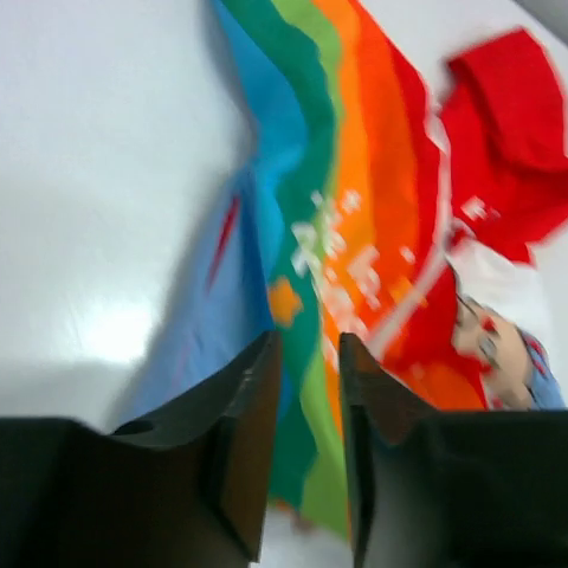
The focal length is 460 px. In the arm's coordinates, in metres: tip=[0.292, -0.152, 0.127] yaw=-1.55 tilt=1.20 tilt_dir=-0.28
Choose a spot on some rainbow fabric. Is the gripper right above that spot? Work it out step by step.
Rainbow fabric: at (341, 226)
Where the gripper would land: (173, 361)
Error right in the picture ≈ 0.112 m
Error up in the picture ≈ 0.098 m
Picture right, in the arm's axes = (cos(yaw), sin(yaw)) = (cos(-1.55), sin(-1.55)) = (0.021, -1.000)
Picture up, in the arm's axes = (-sin(yaw), cos(yaw)) = (1.000, 0.021)
Move = error right * picture right + error up * picture up = 0.112 * (0.021, -1.000) + 0.098 * (1.000, 0.021) = (0.100, -0.110) m
New position = tip + move = (0.292, -0.152) + (0.100, -0.110) = (0.392, -0.262) m
Distance to move = sqrt(0.100^2 + (-0.110)^2) = 0.149 m
Lined up (within 0.02 m)? 0.149 >= 0.02, so no
